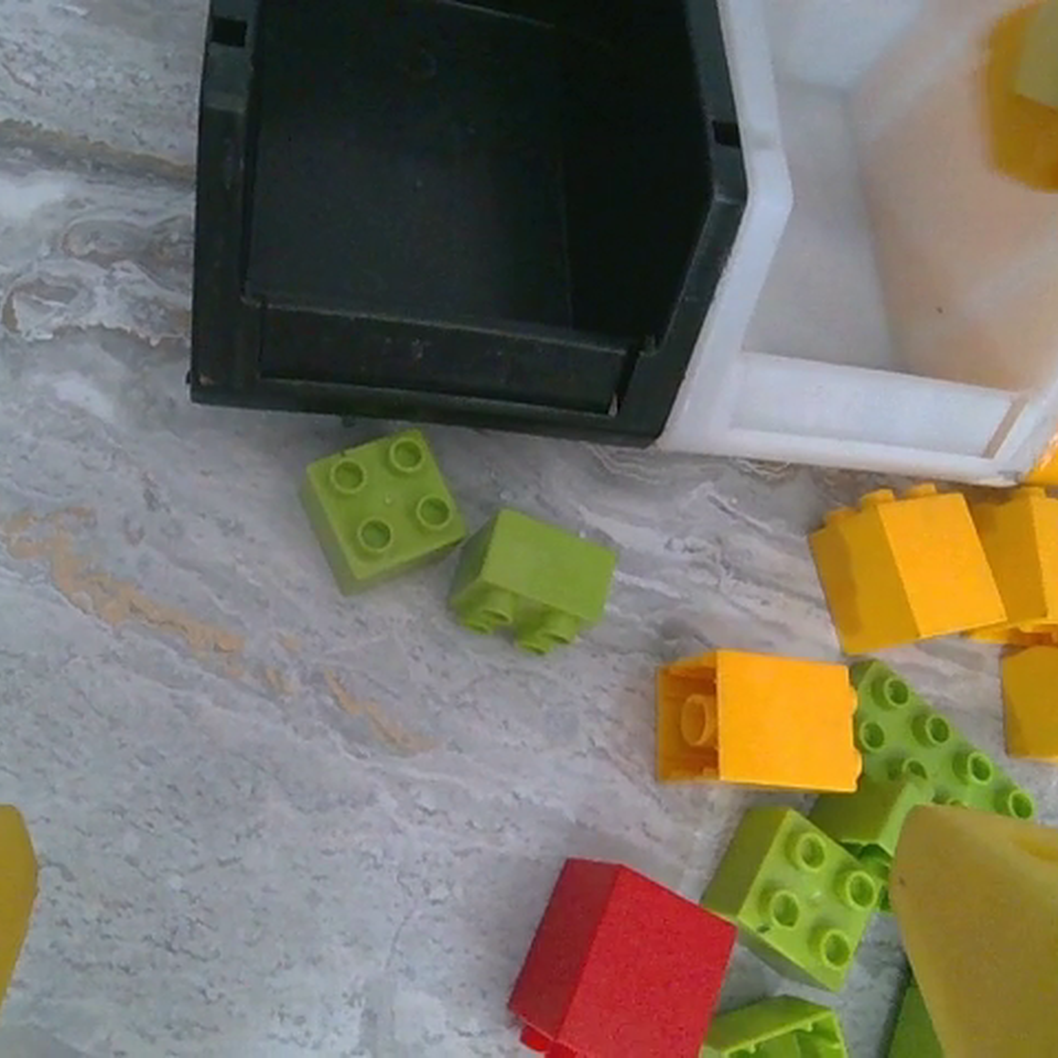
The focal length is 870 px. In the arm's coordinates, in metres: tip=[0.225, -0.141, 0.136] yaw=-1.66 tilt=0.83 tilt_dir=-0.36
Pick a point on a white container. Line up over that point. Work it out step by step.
White container: at (915, 329)
Where the gripper would land: (313, 848)
Error right in the picture ≈ 0.191 m
Error up in the picture ≈ 0.166 m
Picture right, in the arm's axes = (cos(yaw), sin(yaw)) = (cos(-1.66), sin(-1.66)) = (-0.089, -0.996)
Picture up, in the arm's axes = (-sin(yaw), cos(yaw)) = (0.996, -0.089)
Move = error right · picture right + error up · picture up = 0.191 · (-0.089, -0.996) + 0.166 · (0.996, -0.089) = (0.148, -0.205) m
New position = tip + move = (0.225, -0.141) + (0.148, -0.205) = (0.373, -0.346) m
Length of the move = √(0.148² + (-0.205)²) = 0.253 m
Already lined up (within 0.02 m)? 0.253 ≥ 0.02, so no
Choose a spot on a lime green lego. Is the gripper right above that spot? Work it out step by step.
Lime green lego: at (378, 501)
Where the gripper would land: (313, 848)
Error right in the picture ≈ 0.009 m
Error up in the picture ≈ 0.081 m
Picture right, in the arm's axes = (cos(yaw), sin(yaw)) = (cos(-1.66), sin(-1.66)) = (-0.089, -0.996)
Picture up, in the arm's axes = (-sin(yaw), cos(yaw)) = (0.996, -0.089)
Move = error right · picture right + error up · picture up = 0.009 · (-0.089, -0.996) + 0.081 · (0.996, -0.089) = (0.080, -0.016) m
New position = tip + move = (0.225, -0.141) + (0.080, -0.016) = (0.305, -0.157) m
Length of the move = √(0.080² + (-0.016)²) = 0.082 m
Lined up (within 0.02 m)? 0.082 ≥ 0.02, so no
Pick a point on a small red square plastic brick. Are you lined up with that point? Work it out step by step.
Small red square plastic brick: at (627, 959)
Where the gripper would land: (313, 848)
Error right in the picture ≈ 0.065 m
Error up in the picture ≈ -0.022 m
Picture right, in the arm's axes = (cos(yaw), sin(yaw)) = (cos(-1.66), sin(-1.66)) = (-0.089, -0.996)
Picture up, in the arm's axes = (-sin(yaw), cos(yaw)) = (0.996, -0.089)
Move = error right · picture right + error up · picture up = 0.065 · (-0.089, -0.996) + (-0.022) · (0.996, -0.089) = (-0.028, -0.063) m
New position = tip + move = (0.225, -0.141) + (-0.028, -0.063) = (0.197, -0.204) m
Length of the move = √((-0.028)² + (-0.063)²) = 0.069 m
Lined up (within 0.02 m)? 0.069 ≥ 0.02, so no
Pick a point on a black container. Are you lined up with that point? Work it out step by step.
Black container: at (470, 208)
Where the gripper would land: (313, 848)
Error right in the picture ≈ 0.036 m
Error up in the picture ≈ 0.187 m
Picture right, in the arm's axes = (cos(yaw), sin(yaw)) = (cos(-1.66), sin(-1.66)) = (-0.089, -0.996)
Picture up, in the arm's axes = (-sin(yaw), cos(yaw)) = (0.996, -0.089)
Move = error right · picture right + error up · picture up = 0.036 · (-0.089, -0.996) + 0.187 · (0.996, -0.089) = (0.183, -0.052) m
New position = tip + move = (0.225, -0.141) + (0.183, -0.052) = (0.408, -0.193) m
Length of the move = √(0.183² + (-0.052)²) = 0.190 m
Lined up (within 0.02 m)? 0.190 ≥ 0.02, so no
